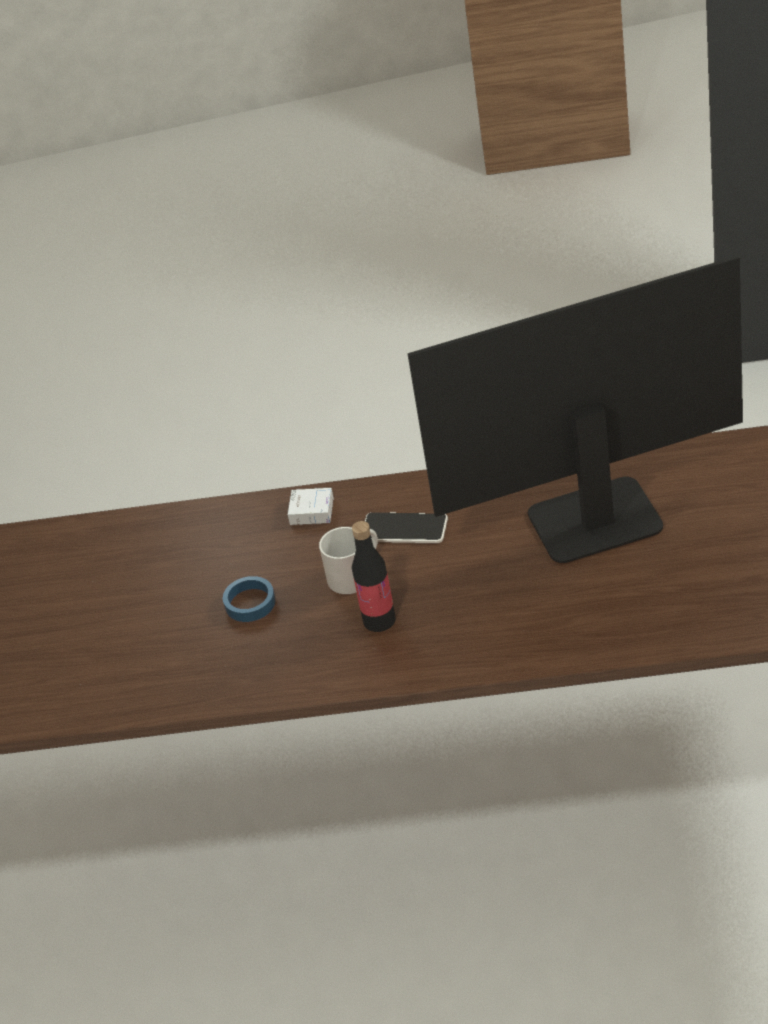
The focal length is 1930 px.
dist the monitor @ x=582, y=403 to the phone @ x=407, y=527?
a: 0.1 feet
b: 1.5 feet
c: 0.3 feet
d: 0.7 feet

b

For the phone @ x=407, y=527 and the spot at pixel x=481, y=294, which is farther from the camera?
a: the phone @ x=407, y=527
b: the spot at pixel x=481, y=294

b

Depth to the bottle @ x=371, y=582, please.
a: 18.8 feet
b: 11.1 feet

b

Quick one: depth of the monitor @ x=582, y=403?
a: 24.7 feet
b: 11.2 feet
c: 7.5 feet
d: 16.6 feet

b

